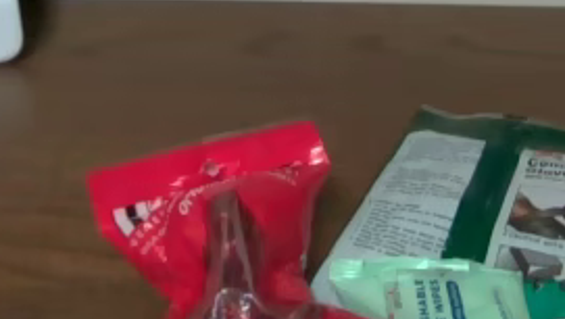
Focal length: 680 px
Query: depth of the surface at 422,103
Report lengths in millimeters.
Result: approximately 470mm
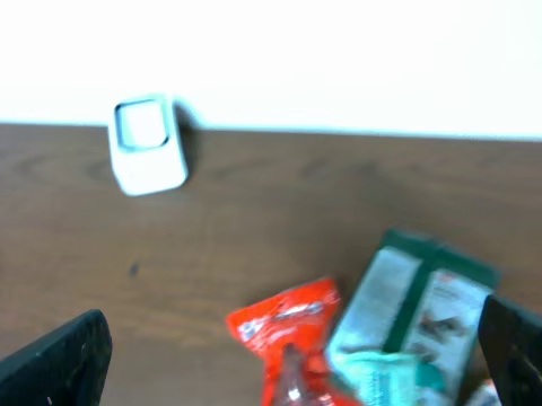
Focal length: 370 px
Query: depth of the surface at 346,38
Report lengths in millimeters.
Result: approximately 463mm
